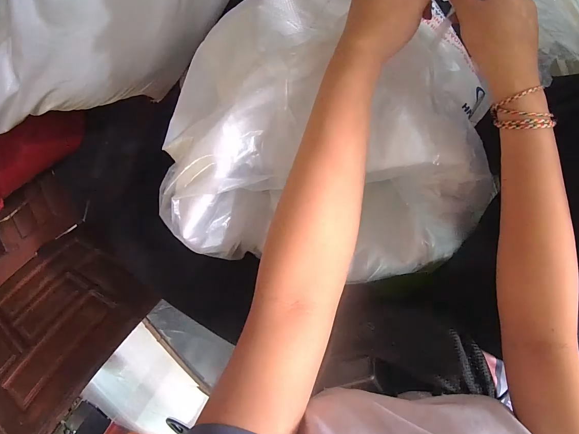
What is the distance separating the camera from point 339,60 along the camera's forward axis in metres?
0.23

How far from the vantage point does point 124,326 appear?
822mm

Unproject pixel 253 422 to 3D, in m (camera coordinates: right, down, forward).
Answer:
(-0.029, 0.131, 0.173)

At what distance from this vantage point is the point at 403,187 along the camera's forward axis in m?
0.35

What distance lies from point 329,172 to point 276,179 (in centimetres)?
7.0

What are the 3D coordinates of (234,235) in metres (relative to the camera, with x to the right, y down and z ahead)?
(-0.063, 0.020, 0.356)

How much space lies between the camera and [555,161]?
17.3 centimetres

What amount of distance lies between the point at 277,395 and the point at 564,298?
0.23m

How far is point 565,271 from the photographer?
170mm

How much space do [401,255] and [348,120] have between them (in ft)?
0.71

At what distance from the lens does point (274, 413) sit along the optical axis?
18.3 cm

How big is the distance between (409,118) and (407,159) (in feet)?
0.13

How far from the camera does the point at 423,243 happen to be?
0.37 meters

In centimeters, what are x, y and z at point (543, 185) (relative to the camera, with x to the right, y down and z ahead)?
(18.3, -3.0, 17.6)

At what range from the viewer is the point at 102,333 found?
76.4 cm

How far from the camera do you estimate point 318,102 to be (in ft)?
0.79
